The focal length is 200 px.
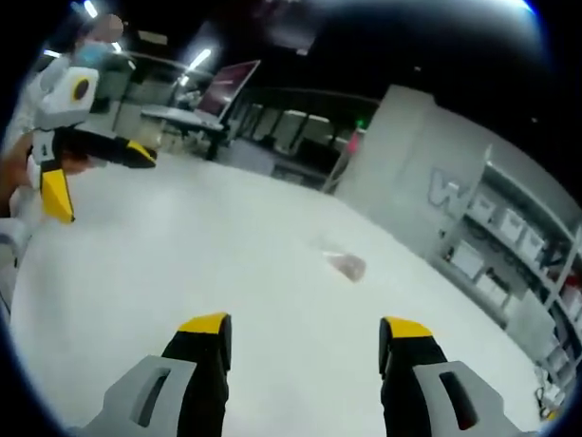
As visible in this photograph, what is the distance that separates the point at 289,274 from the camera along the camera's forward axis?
0.937ft

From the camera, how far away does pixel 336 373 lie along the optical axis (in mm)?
153

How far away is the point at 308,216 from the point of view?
580 millimetres

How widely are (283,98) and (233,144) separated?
249.2cm

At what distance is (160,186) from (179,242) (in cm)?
17.6

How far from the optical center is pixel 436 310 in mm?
377

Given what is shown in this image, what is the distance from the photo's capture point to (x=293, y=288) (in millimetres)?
260

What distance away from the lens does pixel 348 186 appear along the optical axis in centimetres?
274.5

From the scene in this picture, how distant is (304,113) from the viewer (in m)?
3.983

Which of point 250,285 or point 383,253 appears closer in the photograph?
point 250,285

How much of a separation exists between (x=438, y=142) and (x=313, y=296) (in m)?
2.950

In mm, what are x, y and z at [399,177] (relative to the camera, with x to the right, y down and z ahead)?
(1414, -556, 2336)

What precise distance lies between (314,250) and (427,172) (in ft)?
8.664

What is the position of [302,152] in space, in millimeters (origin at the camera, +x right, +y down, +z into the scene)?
(204, -1227, 3597)

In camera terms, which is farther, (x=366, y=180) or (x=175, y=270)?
(x=366, y=180)

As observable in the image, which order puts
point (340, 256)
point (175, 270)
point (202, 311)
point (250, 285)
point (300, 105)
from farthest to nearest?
point (300, 105) → point (340, 256) → point (250, 285) → point (175, 270) → point (202, 311)

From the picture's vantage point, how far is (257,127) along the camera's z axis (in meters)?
4.822

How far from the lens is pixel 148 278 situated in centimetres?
15.8

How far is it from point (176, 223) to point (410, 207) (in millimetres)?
2756

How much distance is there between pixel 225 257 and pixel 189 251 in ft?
0.162

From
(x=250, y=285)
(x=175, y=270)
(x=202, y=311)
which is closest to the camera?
(x=202, y=311)

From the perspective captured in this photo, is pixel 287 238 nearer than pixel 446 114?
Yes

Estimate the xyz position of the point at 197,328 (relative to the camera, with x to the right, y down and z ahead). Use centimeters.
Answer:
(-4.6, 5.2, 7.8)
